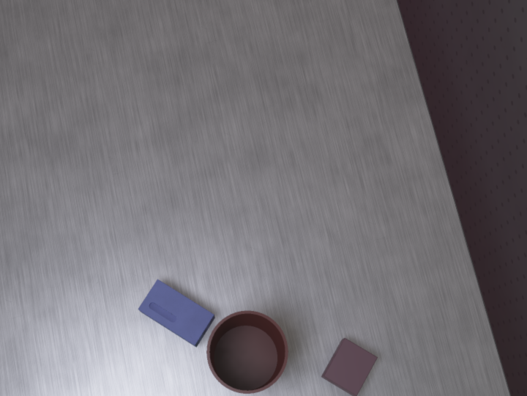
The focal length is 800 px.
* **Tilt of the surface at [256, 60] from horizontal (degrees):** 0 degrees
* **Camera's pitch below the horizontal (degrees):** 76 degrees
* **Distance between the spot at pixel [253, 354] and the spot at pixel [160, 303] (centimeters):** 13.1 cm
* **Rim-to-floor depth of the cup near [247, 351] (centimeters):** 13.0 cm
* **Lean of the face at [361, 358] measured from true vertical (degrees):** 90 degrees
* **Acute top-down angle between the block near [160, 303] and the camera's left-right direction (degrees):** 32 degrees
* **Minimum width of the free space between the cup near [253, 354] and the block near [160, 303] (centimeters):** 1.5 cm
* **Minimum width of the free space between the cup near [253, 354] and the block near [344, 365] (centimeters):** 5.3 cm
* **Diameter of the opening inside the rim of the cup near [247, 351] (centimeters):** 8.1 cm
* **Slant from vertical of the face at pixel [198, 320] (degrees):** 90 degrees
